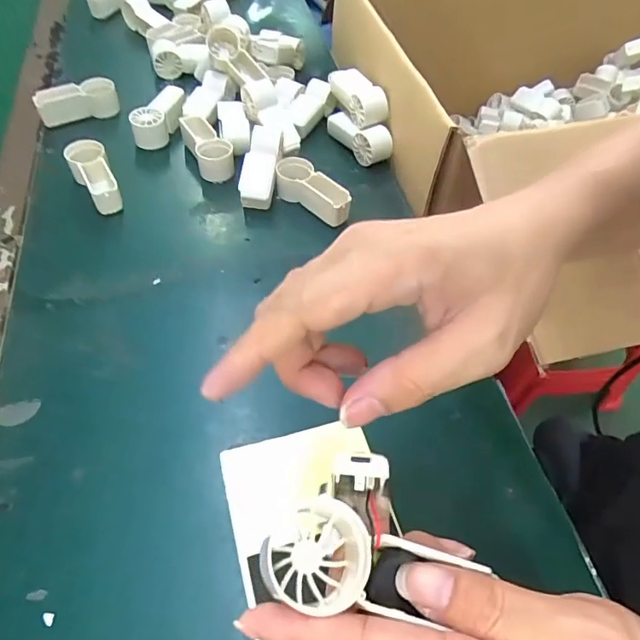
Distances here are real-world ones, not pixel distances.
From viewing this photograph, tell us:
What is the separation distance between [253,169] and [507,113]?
0.583m

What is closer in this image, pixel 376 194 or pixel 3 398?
pixel 3 398

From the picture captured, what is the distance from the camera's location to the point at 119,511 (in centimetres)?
33.3

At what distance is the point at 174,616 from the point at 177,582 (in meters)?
0.019

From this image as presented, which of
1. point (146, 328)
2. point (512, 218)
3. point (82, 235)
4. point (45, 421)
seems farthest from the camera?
point (82, 235)

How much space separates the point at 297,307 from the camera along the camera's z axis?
0.173 m

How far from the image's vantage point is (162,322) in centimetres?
42.5

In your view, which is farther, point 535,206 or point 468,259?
point 535,206

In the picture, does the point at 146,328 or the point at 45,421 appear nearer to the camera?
the point at 45,421

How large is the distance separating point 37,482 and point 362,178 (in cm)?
42.9

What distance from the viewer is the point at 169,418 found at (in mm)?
370

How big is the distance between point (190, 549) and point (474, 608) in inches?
8.43

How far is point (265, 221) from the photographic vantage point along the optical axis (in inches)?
20.33

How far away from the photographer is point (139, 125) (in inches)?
22.13

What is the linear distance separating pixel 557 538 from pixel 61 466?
35.3 cm

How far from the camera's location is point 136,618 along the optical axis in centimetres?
29.7

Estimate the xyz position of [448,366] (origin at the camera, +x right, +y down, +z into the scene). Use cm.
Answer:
(4.9, 1.8, 18.7)

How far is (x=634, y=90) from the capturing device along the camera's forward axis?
844 millimetres

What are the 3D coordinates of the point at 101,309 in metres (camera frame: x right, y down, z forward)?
(-0.196, -0.010, 0.436)

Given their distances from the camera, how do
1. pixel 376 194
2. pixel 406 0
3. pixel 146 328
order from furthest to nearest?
1. pixel 406 0
2. pixel 376 194
3. pixel 146 328

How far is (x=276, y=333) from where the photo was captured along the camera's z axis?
0.571ft

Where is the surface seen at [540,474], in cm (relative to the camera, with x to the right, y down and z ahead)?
(16.2, 11.3, 35.7)

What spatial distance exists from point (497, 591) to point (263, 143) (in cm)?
47.0
